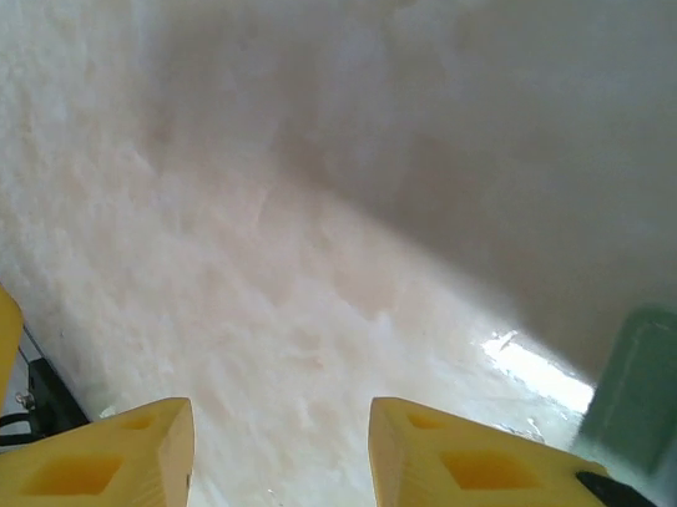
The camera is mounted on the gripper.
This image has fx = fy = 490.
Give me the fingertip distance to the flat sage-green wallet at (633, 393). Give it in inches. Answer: roughly 2.6 inches
